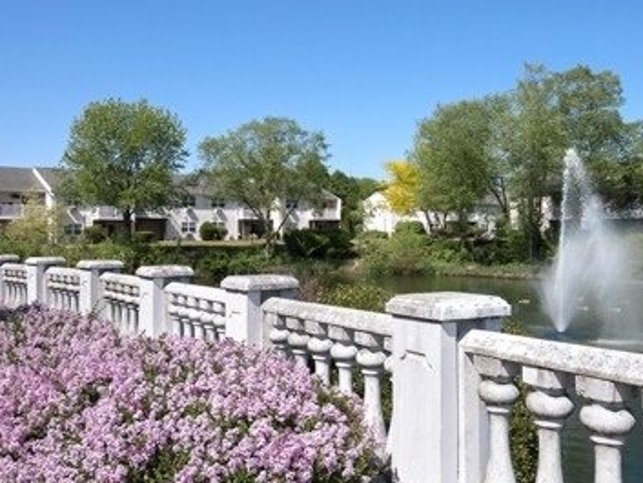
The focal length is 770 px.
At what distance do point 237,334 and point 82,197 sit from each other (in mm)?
53332

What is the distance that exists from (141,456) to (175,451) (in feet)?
0.44

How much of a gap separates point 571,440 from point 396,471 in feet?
24.9

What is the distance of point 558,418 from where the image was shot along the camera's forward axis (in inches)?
119

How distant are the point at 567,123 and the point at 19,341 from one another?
4493 cm

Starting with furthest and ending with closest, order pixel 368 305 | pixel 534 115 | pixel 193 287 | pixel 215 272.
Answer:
pixel 534 115, pixel 215 272, pixel 368 305, pixel 193 287

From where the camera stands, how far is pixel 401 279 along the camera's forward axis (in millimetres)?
49854

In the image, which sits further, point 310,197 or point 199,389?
point 310,197

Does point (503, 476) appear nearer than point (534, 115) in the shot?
Yes

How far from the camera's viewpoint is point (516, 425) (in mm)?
6416

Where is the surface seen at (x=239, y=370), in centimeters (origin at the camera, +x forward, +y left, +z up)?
(394, 41, -66)

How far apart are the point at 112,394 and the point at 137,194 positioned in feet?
177

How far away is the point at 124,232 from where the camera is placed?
60.6 m

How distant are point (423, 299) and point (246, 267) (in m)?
39.1

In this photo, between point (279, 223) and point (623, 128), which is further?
point (279, 223)

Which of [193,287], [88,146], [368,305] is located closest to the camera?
[193,287]

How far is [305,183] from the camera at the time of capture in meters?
63.1

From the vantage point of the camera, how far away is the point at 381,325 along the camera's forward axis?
4.02 m

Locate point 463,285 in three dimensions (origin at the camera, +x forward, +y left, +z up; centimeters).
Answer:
(4481, -833, -256)

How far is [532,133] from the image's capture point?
46201 millimetres

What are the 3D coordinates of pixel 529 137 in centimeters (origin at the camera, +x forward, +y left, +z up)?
(4640, -1264, 631)

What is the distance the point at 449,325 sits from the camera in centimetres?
348

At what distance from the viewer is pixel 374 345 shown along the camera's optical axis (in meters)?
4.20
